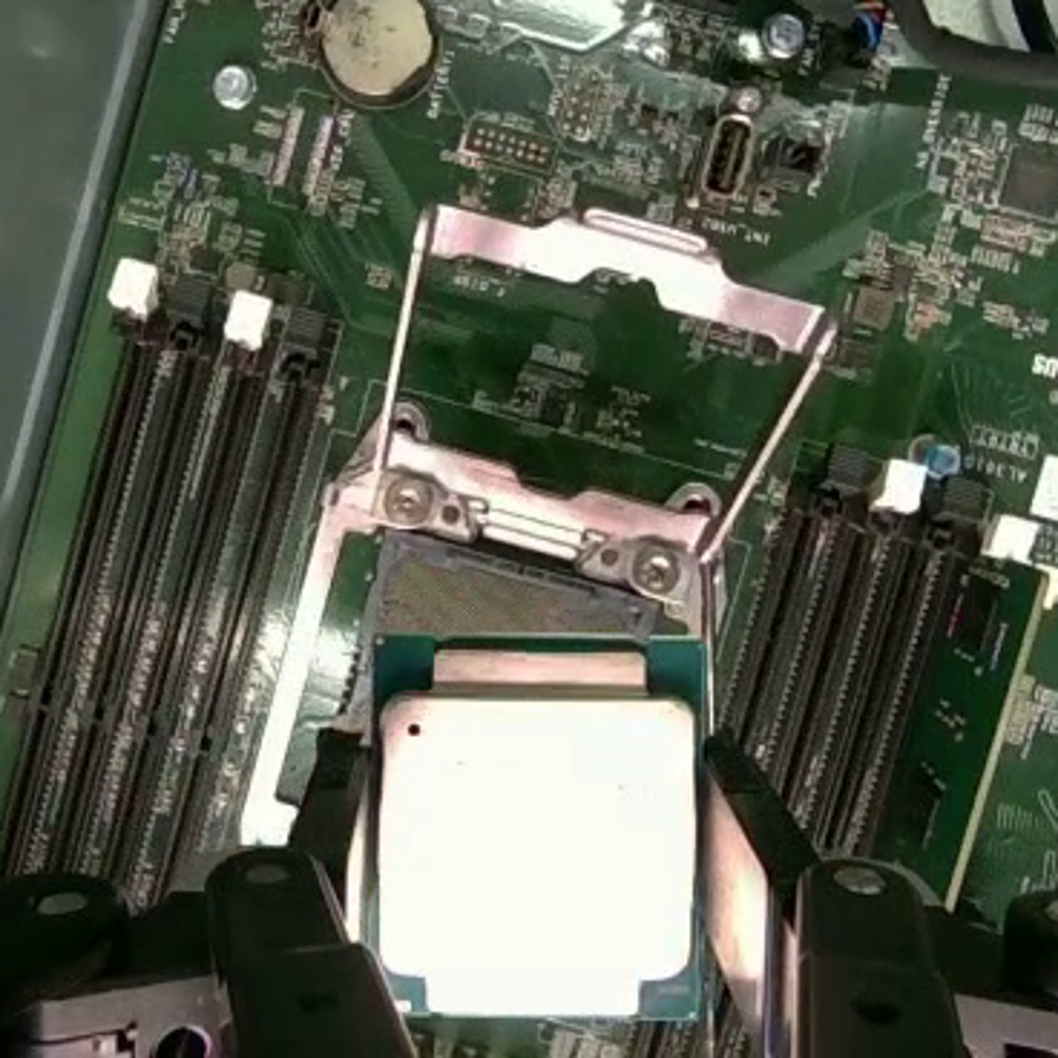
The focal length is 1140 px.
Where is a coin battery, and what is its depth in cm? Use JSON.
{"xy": [375, 44], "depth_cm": 20.6}
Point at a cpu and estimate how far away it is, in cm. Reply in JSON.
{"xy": [533, 861], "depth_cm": 14.7}
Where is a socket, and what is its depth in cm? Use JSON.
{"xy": [533, 593], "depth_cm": 20.9}
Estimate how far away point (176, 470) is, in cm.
21.0
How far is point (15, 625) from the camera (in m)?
0.215
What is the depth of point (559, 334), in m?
0.213
